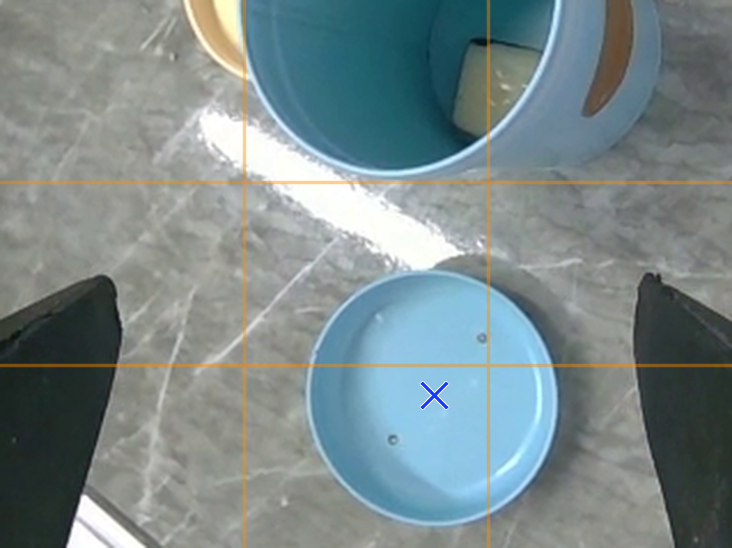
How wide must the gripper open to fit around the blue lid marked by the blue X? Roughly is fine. Roughly 11 cm.
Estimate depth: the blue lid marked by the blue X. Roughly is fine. Roughly 42 cm.
